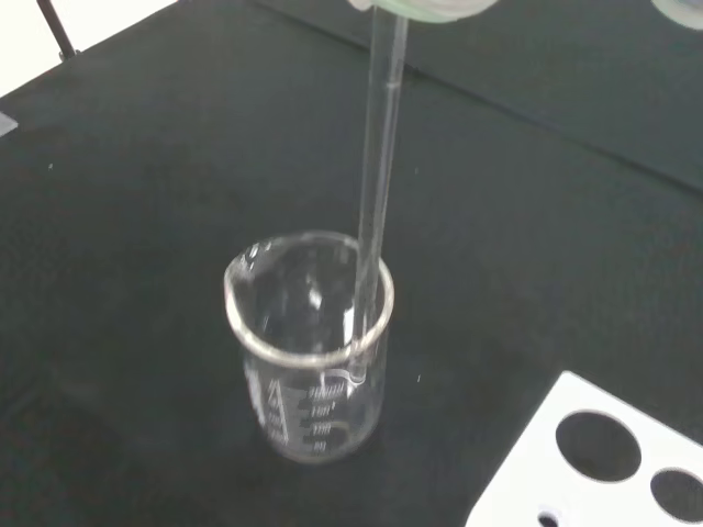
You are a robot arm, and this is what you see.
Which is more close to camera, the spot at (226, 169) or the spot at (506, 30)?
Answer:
spot at (226, 169)
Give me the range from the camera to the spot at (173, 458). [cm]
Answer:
33.0
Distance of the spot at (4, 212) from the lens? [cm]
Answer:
44.0
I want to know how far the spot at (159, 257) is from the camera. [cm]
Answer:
41.5
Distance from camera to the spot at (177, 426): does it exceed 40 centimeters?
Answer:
No.
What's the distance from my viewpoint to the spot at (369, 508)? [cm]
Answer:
31.5
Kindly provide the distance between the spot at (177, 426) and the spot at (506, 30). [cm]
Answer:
43.9
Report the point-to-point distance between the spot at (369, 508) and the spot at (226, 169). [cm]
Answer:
25.5
